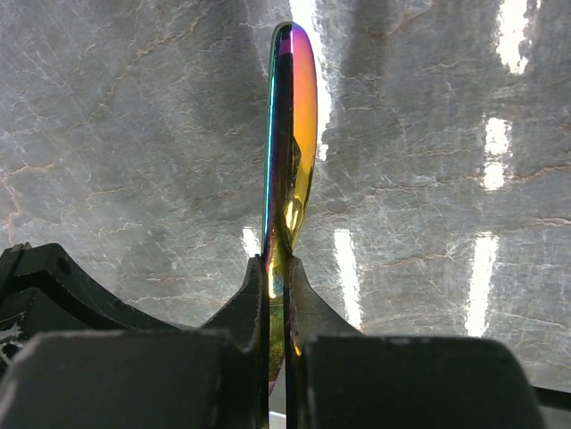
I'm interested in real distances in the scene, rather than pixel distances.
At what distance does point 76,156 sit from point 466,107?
24.8 centimetres

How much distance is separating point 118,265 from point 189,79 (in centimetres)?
21.2

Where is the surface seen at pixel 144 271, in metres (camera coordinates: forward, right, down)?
(0.312, -0.125, 0.050)

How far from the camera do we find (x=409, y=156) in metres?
0.17

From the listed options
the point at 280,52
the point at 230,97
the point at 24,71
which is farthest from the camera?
the point at 24,71

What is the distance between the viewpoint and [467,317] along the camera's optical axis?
8.61 inches

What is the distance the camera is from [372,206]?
192 mm

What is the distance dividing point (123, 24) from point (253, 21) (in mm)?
71

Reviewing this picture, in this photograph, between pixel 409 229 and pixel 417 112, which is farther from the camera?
pixel 409 229

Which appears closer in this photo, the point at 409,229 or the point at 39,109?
the point at 409,229

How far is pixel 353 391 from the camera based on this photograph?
0.03 m

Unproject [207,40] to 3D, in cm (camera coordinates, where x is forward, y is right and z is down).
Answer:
(16.5, -3.6, -8.3)

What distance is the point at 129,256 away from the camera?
0.31 meters

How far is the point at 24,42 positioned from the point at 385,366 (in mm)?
259

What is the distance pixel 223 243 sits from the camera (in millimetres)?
253

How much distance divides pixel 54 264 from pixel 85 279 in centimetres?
1.6

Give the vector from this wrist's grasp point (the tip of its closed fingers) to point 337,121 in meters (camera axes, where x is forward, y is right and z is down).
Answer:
(0.020, 0.028, -0.066)

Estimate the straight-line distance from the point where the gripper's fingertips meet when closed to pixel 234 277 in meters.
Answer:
0.13

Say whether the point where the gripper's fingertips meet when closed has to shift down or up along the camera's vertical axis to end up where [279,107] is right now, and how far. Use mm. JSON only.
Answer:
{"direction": "up", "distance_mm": 57}

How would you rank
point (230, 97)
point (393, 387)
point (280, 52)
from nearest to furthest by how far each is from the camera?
point (393, 387), point (280, 52), point (230, 97)

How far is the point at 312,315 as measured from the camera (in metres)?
0.09

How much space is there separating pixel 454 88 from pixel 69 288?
0.575ft

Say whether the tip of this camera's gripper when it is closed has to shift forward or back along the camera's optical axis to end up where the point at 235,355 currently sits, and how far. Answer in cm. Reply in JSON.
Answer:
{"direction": "back", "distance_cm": 10.9}

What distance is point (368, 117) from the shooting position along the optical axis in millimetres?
163

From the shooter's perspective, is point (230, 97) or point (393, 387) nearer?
point (393, 387)

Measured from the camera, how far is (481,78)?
138 millimetres

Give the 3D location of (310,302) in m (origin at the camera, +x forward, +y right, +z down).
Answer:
(0.094, 0.007, 0.023)
